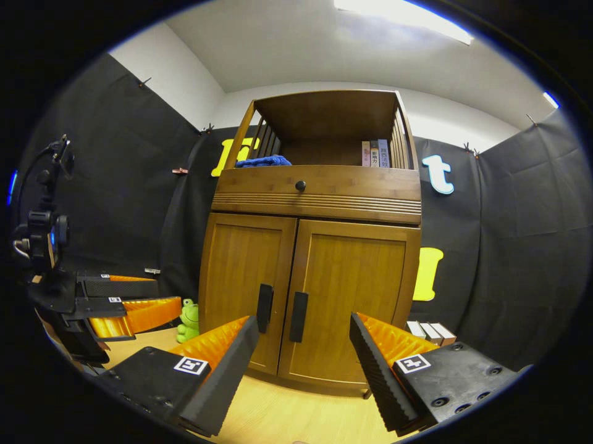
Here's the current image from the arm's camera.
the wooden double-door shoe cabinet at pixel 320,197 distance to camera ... 18.0 in
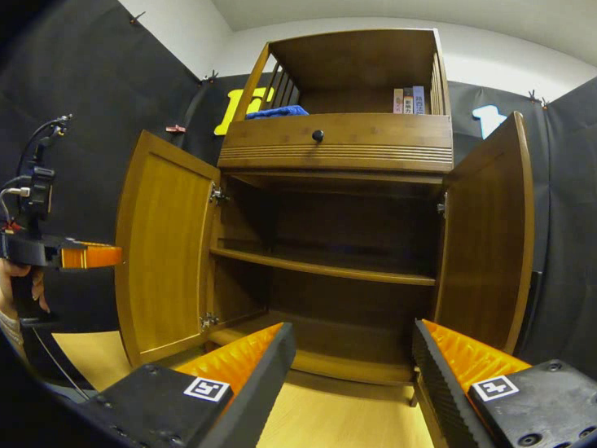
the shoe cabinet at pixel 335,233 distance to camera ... 33.1 in
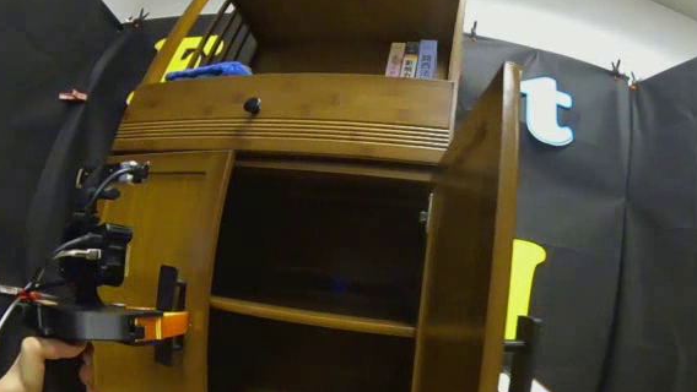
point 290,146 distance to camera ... 20.9 in
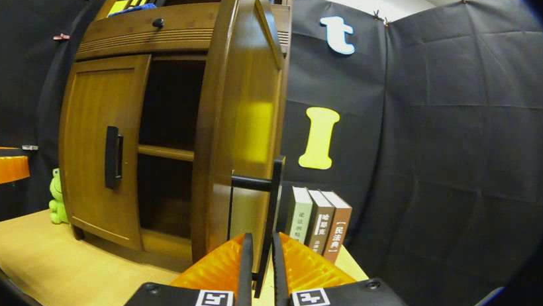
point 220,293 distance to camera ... 2.6 in
